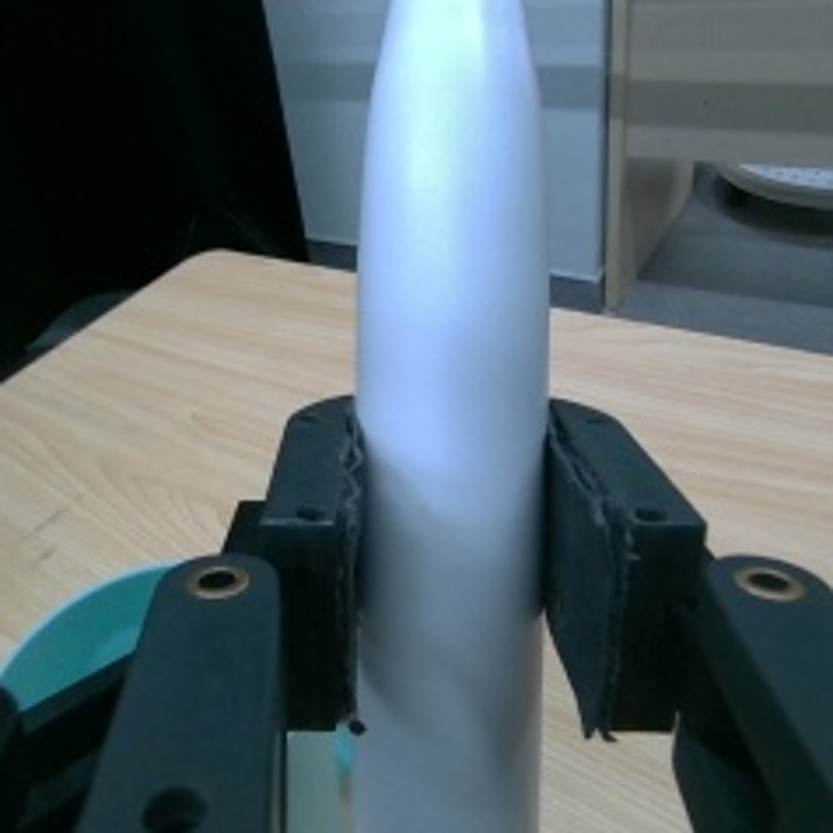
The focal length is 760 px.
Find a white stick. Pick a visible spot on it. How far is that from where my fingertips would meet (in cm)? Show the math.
Where the fingertips would meet: pixel (440, 456), depth ≈ 11.2 cm
White stick: pixel (449, 383), depth ≈ 8.8 cm
Ahead = object depth - fingertip depth = 8.8 - 11.2 = -2.4 cm
Right of the fingertips ≈ -0.1 cm
Down from the fingertips ≈ -1.0 cm
Total distance = sqrt(ahead^2 + right^2 + down^2) = sqrt((-2.4)^2 + (-0.1)^2 + (-1.0)^2) = 2.6 cm
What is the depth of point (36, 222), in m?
1.24
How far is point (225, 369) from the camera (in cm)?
49.4
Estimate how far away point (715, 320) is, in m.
1.50
